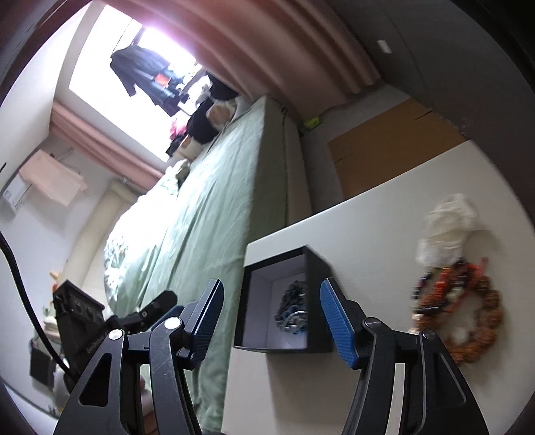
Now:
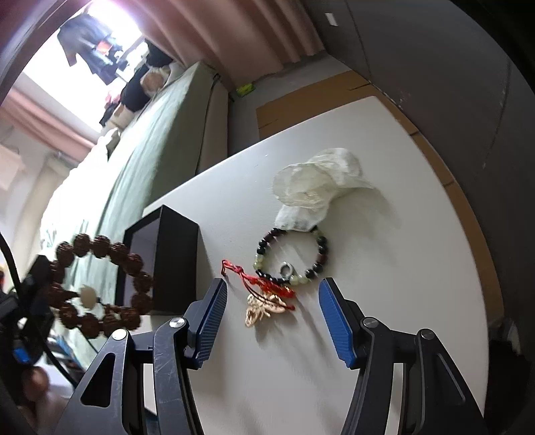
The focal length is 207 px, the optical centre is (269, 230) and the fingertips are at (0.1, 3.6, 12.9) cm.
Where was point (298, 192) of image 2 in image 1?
[439, 235]
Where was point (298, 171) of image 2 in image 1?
[439, 217]
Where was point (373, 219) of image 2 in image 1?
[490, 255]
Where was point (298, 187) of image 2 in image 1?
[437, 230]
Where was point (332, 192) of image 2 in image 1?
[461, 234]
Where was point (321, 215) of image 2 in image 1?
[456, 254]
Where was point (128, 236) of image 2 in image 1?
[247, 274]
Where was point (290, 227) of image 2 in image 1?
[435, 266]
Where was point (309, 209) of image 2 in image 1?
[448, 250]
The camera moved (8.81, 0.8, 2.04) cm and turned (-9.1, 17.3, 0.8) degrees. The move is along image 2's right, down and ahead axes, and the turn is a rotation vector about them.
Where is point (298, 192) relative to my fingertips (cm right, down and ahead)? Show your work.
In image 1: (439, 235)
Lens distortion: too large to triangulate
Depth by eye ≈ 17.1 cm
Right of the camera = (x - centre x) * depth / focal length = (298 - 269) * 17.1 / 207 = 2.4 cm
Down from the camera = (y - centre y) * depth / focal length = (192 - 230) * 17.1 / 207 = -3.1 cm
From the fingertips = (right, down, depth) - fingertips = (2.4, -3.1, 17.1) - (0.1, 3.6, 12.9) = (2.3, -6.7, 4.2) cm
Would the fingertips close on that exact spot? no
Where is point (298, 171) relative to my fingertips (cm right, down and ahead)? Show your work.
In image 1: (439, 217)
Lens distortion: too large to triangulate
Depth by eye ≈ 16.7 cm
Right of the camera = (x - centre x) * depth / focal length = (298 - 269) * 16.7 / 207 = 2.3 cm
Down from the camera = (y - centre y) * depth / focal length = (171 - 230) * 16.7 / 207 = -4.8 cm
From the fingertips = (right, down, depth) - fingertips = (2.3, -4.8, 16.7) - (0.1, 3.6, 12.9) = (2.2, -8.4, 3.8) cm
Would the fingertips close on that exact spot? no
